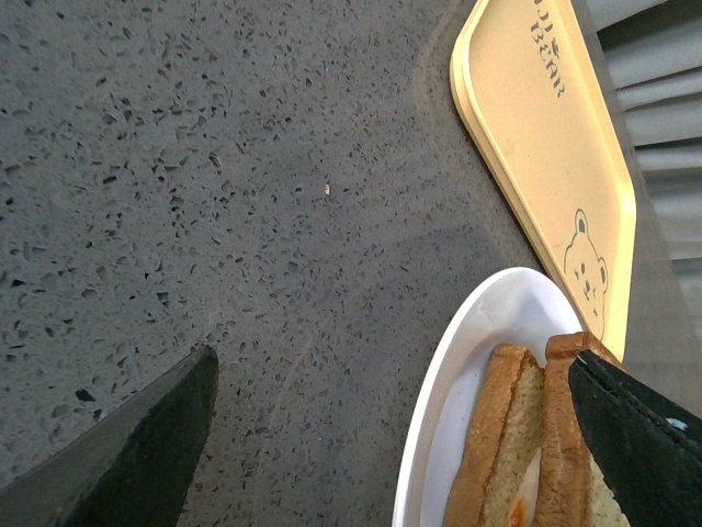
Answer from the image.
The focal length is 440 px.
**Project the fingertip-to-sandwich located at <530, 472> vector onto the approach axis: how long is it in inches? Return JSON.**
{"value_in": 1.4}

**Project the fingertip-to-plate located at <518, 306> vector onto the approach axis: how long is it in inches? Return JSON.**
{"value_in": 3.4}

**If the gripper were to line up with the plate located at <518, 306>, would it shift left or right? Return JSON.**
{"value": "right"}

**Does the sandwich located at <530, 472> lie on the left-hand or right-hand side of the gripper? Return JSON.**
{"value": "right"}

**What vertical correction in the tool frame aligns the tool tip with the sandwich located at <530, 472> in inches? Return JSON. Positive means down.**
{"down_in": 3.7}

